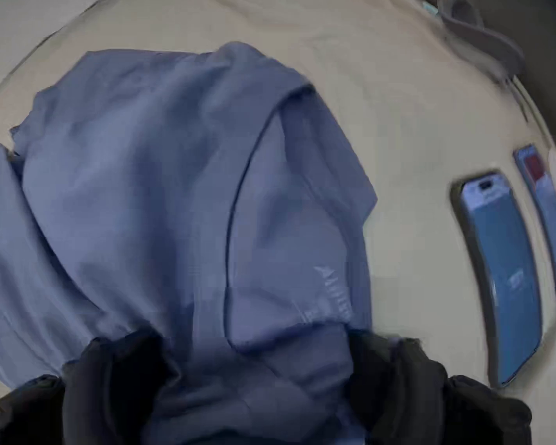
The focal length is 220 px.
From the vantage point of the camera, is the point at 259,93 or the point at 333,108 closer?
the point at 259,93

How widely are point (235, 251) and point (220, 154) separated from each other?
38 millimetres

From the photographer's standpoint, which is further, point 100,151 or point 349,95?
point 349,95

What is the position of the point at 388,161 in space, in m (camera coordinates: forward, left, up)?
(0.116, -0.063, 0.035)

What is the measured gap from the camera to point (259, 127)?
84 mm

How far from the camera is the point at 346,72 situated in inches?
4.89

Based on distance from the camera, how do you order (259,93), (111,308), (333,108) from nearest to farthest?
(111,308)
(259,93)
(333,108)

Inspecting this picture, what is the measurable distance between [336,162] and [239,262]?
5.8 cm

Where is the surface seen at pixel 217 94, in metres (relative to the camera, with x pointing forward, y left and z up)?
(0.086, 0.025, 0.057)

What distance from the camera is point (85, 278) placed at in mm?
63

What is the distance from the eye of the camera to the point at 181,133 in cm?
8.0

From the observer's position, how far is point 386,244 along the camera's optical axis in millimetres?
108

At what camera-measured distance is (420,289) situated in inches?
4.14

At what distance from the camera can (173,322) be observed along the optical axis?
0.227ft

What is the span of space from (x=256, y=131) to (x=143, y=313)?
0.268ft

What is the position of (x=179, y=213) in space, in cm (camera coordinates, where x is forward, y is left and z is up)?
(7.8, 3.7, 0.4)

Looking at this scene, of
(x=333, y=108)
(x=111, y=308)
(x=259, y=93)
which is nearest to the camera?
(x=111, y=308)

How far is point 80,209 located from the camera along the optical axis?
0.220ft

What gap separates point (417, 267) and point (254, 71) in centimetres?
13.0

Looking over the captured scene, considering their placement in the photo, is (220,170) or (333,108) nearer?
(220,170)

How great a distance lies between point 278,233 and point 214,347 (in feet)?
0.15

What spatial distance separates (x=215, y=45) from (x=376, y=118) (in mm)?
126

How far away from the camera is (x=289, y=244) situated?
76 millimetres
